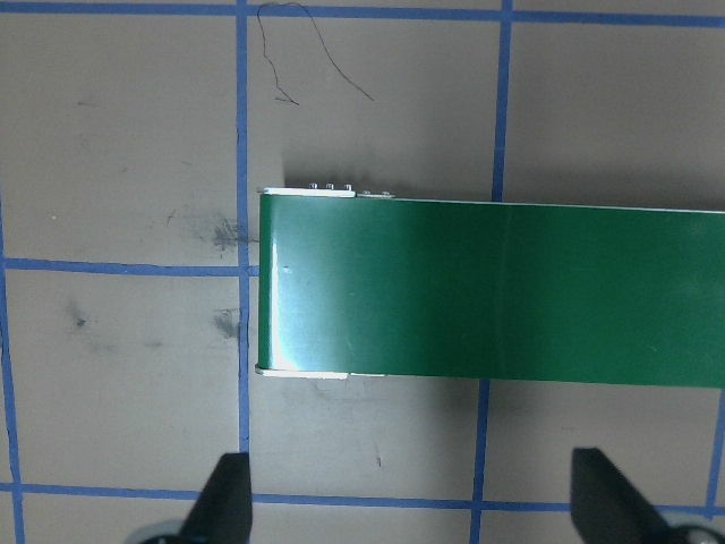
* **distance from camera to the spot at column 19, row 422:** 537 millimetres
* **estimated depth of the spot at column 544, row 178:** 496 millimetres
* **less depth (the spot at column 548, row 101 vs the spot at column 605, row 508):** The spot at column 605, row 508
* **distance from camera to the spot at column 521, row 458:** 534 millimetres
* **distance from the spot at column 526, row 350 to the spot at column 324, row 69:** 311 millimetres
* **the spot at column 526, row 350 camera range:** 444 millimetres
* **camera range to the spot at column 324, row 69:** 487 millimetres
